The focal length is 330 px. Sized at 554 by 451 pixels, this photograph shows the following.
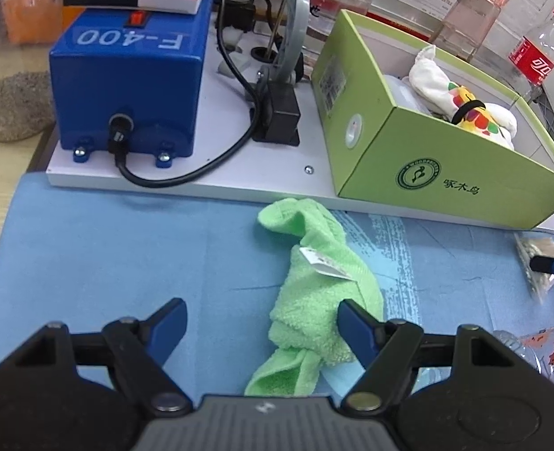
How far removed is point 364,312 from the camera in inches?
4.87

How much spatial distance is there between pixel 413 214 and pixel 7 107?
0.34m

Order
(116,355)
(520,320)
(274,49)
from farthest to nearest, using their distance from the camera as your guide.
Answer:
1. (274,49)
2. (520,320)
3. (116,355)

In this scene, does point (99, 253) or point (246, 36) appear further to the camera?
point (246, 36)

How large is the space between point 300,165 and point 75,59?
170 mm

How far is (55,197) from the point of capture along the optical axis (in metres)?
0.19

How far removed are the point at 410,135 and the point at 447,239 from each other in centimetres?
12.8

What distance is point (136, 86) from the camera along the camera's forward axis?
0.16 metres

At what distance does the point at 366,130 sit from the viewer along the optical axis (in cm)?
19.8

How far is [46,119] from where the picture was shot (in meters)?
0.21

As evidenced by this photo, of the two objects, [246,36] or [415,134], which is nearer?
[415,134]

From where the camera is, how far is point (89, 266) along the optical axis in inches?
6.78

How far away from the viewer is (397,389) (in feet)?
0.21

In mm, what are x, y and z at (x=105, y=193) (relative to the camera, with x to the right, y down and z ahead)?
(-114, -21, 199)

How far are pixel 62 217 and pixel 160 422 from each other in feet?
0.59

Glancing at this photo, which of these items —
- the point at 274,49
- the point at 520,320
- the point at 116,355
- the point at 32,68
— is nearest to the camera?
the point at 116,355

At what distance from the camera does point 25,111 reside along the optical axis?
190mm

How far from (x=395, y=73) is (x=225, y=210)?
23.0 cm

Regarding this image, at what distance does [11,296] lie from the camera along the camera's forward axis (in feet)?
0.48

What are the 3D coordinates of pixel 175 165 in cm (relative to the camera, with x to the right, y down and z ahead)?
(-6.7, -4.0, 21.0)

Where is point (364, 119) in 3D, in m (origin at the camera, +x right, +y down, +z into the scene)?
(0.057, -0.068, 0.202)

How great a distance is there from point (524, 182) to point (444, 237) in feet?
0.30

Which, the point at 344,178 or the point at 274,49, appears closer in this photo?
the point at 344,178
